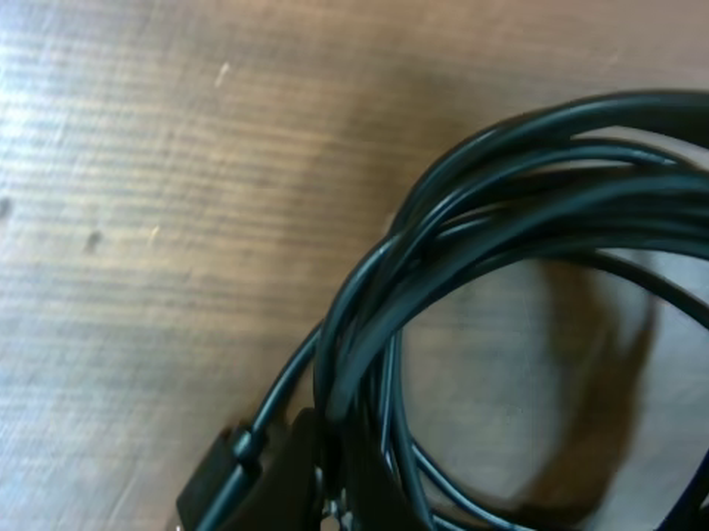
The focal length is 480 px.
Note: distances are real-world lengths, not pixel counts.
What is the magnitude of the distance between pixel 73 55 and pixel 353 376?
3.03 inches

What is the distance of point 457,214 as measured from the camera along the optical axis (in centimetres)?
9.0

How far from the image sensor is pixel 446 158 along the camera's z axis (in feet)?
0.292

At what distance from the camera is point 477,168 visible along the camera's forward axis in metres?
0.089

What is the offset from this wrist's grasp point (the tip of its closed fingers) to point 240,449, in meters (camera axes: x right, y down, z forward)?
(-0.019, 0.004, 0.003)

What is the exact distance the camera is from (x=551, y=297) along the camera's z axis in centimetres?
11.0

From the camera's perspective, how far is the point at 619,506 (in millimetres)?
124

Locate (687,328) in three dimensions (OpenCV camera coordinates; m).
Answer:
(0.080, 0.015, 0.117)

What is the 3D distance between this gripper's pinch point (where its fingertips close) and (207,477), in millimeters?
28

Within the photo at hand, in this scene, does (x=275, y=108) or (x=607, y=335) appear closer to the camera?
(x=275, y=108)

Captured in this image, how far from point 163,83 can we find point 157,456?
3.01 inches

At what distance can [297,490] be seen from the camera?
2.47 inches

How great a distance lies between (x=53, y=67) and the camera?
0.275 ft

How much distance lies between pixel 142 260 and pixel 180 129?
0.027 metres

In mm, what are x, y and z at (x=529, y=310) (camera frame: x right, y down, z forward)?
(39, 10, 109)

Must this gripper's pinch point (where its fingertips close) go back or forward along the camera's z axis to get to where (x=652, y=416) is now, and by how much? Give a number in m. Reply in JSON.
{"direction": "forward", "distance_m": 0.026}

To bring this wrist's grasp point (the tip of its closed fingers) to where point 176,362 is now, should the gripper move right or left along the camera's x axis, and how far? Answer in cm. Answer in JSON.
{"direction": "left", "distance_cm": 3.2}

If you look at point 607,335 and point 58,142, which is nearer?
point 58,142

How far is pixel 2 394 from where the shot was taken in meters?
0.092

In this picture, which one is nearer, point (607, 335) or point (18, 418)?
point (18, 418)

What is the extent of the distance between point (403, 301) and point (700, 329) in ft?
0.270

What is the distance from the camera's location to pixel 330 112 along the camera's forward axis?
94 millimetres

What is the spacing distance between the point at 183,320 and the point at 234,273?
0.014m

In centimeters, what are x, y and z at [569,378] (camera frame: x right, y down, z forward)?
(5.0, 2.7, 11.4)

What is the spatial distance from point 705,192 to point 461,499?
3.22 inches
